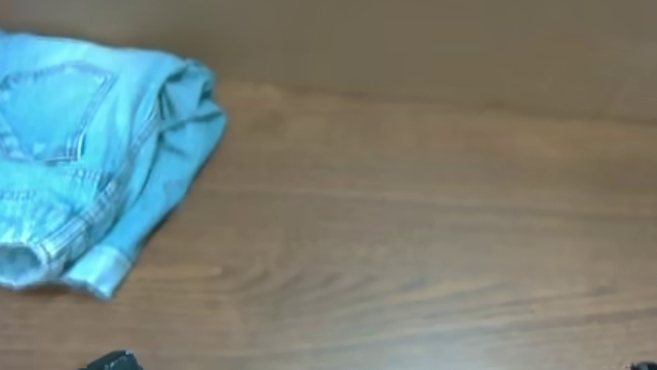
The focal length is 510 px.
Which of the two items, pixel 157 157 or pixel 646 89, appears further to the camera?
pixel 646 89

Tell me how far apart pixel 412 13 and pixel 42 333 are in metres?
0.442

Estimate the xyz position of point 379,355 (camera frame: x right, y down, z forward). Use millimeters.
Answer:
(43, 142, 416)

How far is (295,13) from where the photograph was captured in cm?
53.6

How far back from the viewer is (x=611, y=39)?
52.9 centimetres

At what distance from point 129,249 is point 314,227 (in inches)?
6.36

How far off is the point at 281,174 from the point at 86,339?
228 millimetres

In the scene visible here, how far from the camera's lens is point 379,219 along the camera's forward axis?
50.4 cm

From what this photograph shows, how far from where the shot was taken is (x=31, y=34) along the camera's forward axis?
1.883 feet

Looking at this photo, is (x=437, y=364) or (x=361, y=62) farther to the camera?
(x=361, y=62)

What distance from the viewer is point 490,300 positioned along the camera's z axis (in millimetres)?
452

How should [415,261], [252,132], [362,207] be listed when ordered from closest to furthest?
[415,261] < [362,207] < [252,132]

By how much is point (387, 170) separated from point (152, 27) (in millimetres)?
294

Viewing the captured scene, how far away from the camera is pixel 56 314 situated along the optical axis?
42.7 cm

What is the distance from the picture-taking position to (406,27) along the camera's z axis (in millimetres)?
538

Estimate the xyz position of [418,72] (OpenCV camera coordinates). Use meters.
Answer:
(0.107, -0.132, 0.590)

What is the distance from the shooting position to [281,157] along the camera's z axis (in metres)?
0.549

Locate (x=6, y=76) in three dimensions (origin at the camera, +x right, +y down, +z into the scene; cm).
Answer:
(-31.5, -10.6, 53.9)

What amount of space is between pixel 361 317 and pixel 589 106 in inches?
16.21

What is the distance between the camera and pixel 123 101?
489 millimetres

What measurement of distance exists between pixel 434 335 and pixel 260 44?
36.1 centimetres

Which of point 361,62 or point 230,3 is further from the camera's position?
point 361,62

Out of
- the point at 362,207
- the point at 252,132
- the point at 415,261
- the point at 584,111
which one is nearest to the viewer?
the point at 415,261
